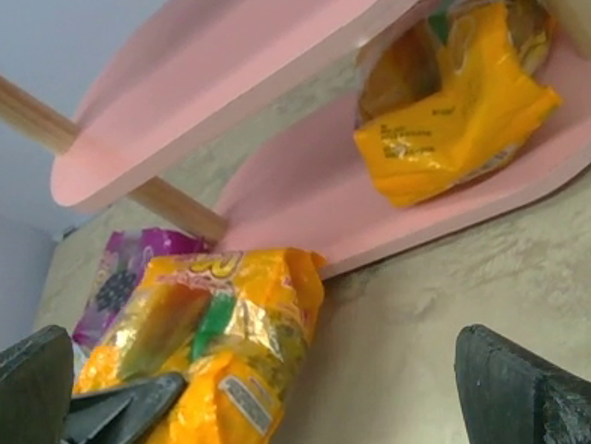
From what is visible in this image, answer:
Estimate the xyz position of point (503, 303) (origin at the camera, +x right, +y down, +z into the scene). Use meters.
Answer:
(0.129, 0.051, 0.408)

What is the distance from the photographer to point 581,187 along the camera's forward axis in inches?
16.22

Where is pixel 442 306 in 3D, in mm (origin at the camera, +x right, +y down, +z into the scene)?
(98, 57, 438)

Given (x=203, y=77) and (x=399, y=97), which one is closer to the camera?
(x=203, y=77)

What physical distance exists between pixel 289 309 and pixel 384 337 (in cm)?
7.5

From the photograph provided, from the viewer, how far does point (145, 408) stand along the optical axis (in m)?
0.409

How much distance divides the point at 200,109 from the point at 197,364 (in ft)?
0.538

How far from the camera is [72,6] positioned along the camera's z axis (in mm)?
713

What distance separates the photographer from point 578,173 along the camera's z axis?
1.371ft

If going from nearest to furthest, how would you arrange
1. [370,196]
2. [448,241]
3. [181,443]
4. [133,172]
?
[181,443] < [133,172] < [448,241] < [370,196]

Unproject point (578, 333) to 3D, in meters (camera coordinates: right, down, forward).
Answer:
(0.158, 0.062, 0.366)

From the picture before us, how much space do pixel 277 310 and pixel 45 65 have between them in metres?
0.512

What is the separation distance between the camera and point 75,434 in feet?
1.323

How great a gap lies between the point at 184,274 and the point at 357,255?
127 millimetres

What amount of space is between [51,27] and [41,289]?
42.5 centimetres

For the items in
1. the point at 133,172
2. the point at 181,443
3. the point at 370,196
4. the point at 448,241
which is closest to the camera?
the point at 181,443

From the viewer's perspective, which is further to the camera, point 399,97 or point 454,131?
point 399,97

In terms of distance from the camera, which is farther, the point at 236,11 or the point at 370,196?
the point at 370,196

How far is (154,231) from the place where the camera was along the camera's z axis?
61.9 centimetres

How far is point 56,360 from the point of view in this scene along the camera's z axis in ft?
0.440

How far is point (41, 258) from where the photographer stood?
39.97 inches

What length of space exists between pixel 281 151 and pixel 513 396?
52.2 cm

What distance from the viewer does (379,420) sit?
0.426m
